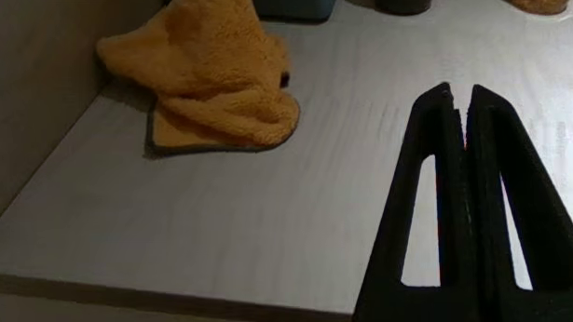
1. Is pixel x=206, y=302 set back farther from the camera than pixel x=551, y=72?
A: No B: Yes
A: No
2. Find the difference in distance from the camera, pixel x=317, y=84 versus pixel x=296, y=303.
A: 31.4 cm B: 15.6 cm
B: 15.6 cm
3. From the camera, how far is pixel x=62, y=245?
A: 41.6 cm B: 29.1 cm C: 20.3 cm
A: 41.6 cm
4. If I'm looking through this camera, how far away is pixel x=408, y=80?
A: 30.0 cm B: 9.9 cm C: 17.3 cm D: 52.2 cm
D: 52.2 cm
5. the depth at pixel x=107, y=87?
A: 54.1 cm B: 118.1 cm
A: 54.1 cm
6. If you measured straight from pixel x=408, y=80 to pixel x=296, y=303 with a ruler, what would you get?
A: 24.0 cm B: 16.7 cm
A: 24.0 cm
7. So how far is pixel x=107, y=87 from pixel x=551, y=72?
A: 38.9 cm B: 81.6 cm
A: 38.9 cm
